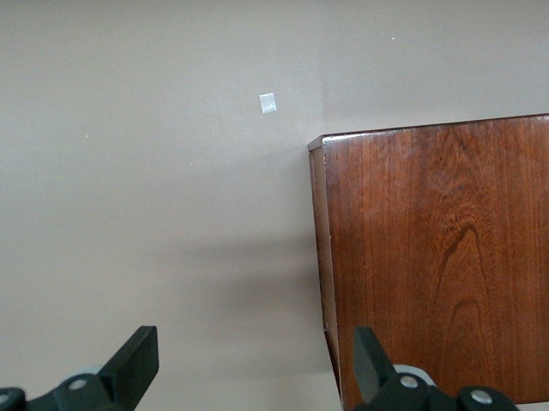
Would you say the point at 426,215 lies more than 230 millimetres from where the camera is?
Yep.
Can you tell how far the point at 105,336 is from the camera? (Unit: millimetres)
Approximately 609 millimetres.
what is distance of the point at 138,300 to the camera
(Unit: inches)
Somewhere near 23.6 inches.
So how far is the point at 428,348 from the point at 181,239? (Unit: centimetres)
I get 41.3 centimetres.
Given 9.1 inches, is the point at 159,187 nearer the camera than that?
Nope.
